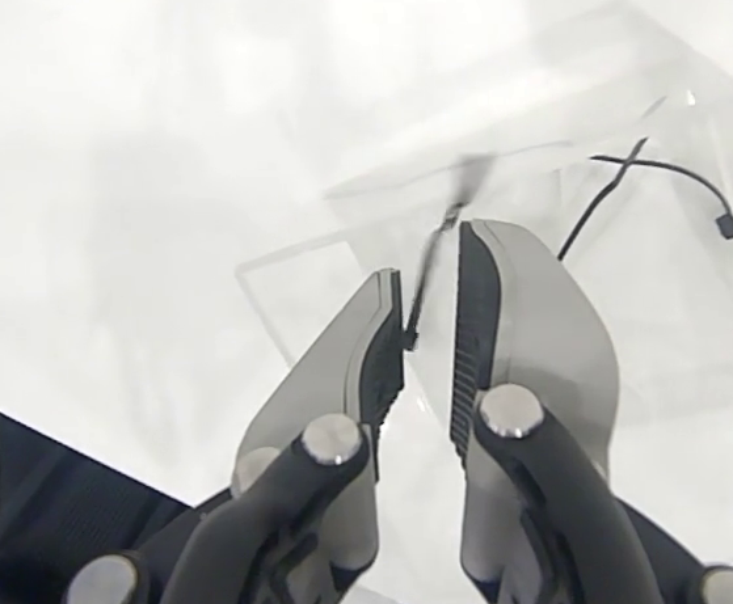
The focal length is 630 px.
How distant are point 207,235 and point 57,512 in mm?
647

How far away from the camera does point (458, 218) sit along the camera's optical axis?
0.469 ft

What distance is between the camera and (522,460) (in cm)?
7.5

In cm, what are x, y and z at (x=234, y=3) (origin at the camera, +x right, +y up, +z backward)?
(-2.7, 6.5, -13.4)

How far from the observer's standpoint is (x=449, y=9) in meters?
0.122

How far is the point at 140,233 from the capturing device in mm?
172

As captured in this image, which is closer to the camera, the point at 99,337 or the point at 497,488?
the point at 497,488

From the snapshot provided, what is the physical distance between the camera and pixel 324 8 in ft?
0.423

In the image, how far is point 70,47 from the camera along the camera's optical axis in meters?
0.150

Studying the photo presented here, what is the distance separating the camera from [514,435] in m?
0.077

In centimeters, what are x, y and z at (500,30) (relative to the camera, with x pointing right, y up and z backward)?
(2.9, 5.5, -12.1)

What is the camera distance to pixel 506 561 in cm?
7.8

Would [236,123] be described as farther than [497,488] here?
Yes

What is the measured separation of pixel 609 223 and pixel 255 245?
0.086m

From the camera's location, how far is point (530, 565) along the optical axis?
0.072m

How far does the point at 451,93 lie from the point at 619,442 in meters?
0.098

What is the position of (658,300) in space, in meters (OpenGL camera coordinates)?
(0.069, 0.000, -0.139)

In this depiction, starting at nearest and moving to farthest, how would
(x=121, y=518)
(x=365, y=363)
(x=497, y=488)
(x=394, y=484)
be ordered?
(x=497, y=488), (x=365, y=363), (x=394, y=484), (x=121, y=518)

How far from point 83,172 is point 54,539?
625 millimetres

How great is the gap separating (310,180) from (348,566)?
9.0cm

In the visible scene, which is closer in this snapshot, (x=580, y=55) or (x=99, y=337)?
(x=580, y=55)

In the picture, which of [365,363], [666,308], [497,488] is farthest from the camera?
[666,308]

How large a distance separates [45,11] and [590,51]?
126 millimetres
